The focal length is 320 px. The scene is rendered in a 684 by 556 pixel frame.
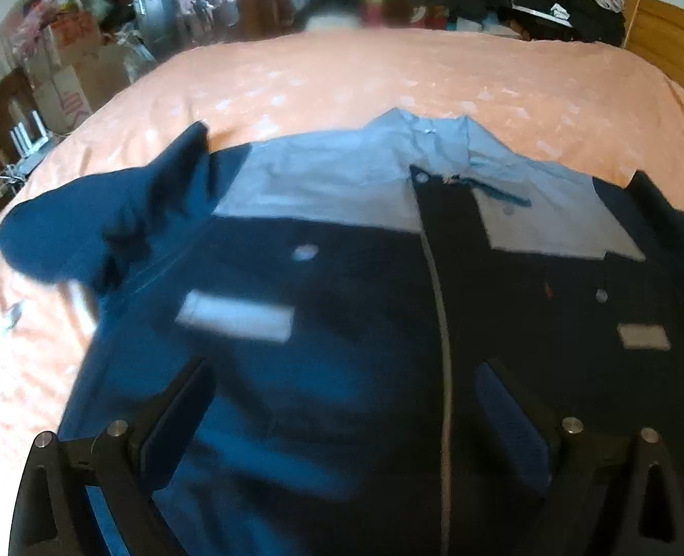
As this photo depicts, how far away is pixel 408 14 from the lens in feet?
3.661

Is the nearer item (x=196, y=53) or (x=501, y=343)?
(x=501, y=343)

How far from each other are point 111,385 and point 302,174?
24.9 centimetres

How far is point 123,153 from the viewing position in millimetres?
371

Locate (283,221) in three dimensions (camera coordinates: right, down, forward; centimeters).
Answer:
(-4.7, -4.5, 24.9)

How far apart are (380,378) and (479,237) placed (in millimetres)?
149

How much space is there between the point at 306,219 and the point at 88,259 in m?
0.178

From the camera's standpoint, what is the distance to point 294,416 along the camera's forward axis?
155 mm

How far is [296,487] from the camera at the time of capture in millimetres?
131

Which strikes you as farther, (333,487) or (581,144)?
(581,144)

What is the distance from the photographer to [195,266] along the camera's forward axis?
22.0 centimetres

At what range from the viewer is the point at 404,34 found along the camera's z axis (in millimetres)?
776

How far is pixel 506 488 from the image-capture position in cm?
12.1

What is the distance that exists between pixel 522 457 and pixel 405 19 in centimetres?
171.2

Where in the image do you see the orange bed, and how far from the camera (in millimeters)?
[401, 78], 491 millimeters

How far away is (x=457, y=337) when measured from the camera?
184 mm

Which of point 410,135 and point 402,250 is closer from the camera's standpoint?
point 402,250

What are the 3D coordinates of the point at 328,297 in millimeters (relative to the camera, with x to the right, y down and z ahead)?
(-9, 12, 200)
